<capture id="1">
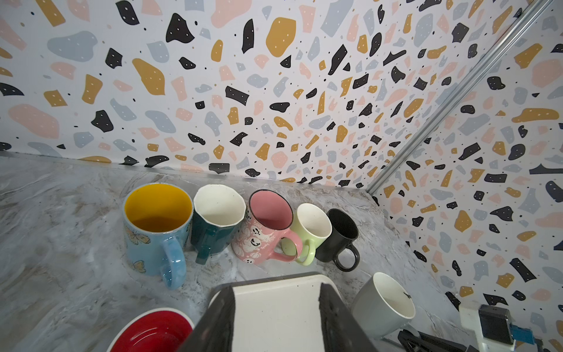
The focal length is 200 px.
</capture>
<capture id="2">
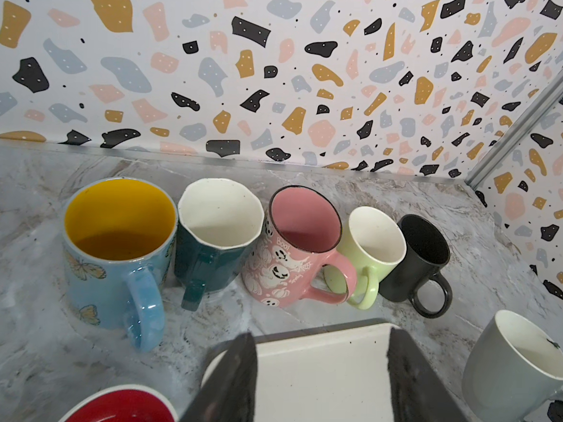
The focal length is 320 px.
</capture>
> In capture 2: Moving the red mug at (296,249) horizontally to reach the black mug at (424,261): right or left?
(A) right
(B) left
(A)
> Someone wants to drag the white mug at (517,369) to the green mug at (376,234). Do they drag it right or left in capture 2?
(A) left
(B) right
(A)
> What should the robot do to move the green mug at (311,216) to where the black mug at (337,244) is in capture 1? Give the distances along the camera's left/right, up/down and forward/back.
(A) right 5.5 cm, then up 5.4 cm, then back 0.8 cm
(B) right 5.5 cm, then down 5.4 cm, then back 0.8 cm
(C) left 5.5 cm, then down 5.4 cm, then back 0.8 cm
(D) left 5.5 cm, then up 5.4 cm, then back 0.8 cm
(B)
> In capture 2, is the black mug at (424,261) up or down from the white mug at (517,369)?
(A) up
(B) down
(A)
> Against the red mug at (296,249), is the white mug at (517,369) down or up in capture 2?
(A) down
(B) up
(A)
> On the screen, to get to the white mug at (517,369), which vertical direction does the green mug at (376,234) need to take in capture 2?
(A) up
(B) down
(B)
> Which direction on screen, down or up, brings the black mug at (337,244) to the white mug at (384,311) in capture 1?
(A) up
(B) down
(B)
